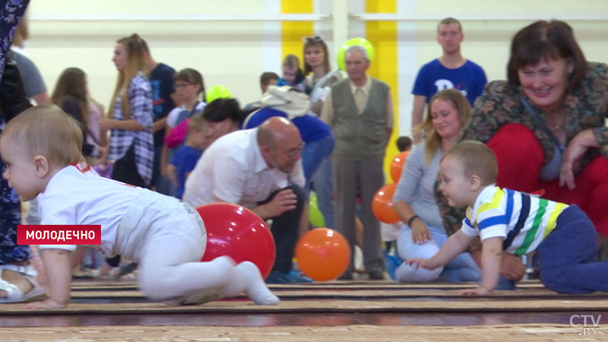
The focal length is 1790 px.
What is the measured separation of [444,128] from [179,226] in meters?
4.05

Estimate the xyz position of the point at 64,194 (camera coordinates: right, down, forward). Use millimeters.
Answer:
(-601, 60, 4496)

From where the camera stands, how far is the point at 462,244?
6.07 m

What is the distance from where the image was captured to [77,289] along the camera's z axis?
697cm

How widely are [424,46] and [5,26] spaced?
14389 mm

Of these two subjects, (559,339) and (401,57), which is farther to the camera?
(401,57)

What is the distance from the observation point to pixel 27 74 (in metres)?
6.50

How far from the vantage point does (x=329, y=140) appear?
9734 millimetres

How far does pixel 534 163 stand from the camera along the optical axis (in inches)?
244

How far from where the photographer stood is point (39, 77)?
6590mm

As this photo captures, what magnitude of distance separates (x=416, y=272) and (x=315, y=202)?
357 cm

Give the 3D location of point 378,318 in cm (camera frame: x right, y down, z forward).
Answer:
(16, 32, 386)

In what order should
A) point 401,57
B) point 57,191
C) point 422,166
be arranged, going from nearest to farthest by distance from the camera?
point 57,191 → point 422,166 → point 401,57

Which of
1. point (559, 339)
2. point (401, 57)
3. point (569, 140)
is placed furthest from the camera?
point (401, 57)

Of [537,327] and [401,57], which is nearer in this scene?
[537,327]

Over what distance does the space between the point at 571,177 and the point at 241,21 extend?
1336cm

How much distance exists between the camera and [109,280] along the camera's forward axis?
32.6 ft

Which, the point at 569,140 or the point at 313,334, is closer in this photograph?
the point at 313,334

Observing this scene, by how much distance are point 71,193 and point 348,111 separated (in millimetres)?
6745

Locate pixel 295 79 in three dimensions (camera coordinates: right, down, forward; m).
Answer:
(-0.06, -0.62, 12.20)

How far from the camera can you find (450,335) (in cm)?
313

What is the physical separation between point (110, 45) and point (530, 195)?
13877 mm

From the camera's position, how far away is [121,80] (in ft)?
36.2
